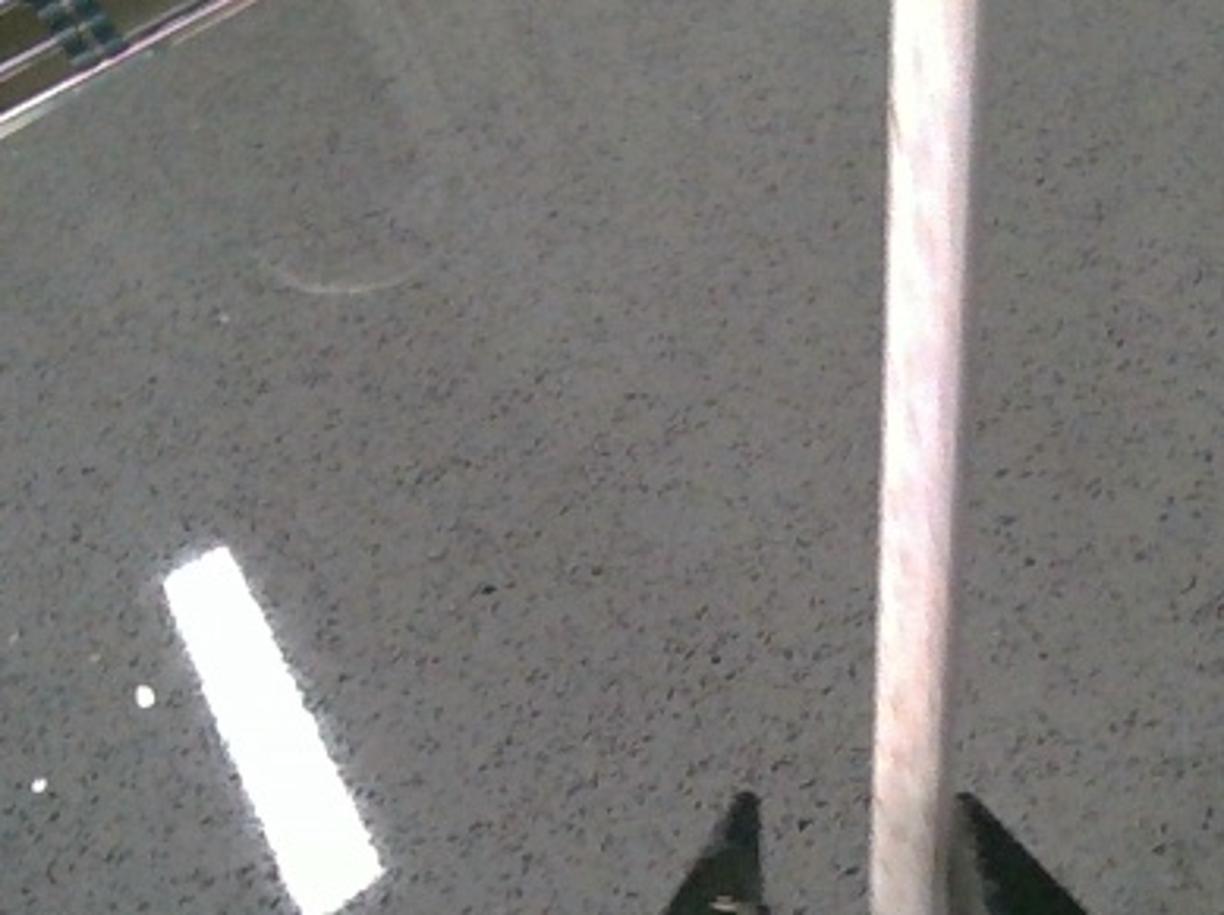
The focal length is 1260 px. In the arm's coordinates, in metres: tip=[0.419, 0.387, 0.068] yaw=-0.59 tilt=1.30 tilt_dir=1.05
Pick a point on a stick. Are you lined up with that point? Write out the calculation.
Stick: at (929, 404)
Where the gripper would land if lowered vertically: below the picture
Error right in the picture ≈ 0.014 m
Error up in the picture ≈ 0.010 m
Picture right, in the arm's axes = (cos(yaw), sin(yaw)) = (cos(-0.59), sin(-0.59)) = (0.831, -0.556)
Picture up, in the arm's axes = (-sin(yaw), cos(yaw)) = (0.556, 0.831)
Move = error right × picture right + error up × picture up = 0.014 × (0.831, -0.556) + 0.010 × (0.556, 0.831) = (0.017, 0.001) m
Target = tip + move = (0.419, 0.387) + (0.017, 0.001) = (0.436, 0.388) m
Length of the move = √(0.017² + 0.001²) = 0.017 m
Lined up (within 0.02 m)? 0.017 < 0.02, so yes
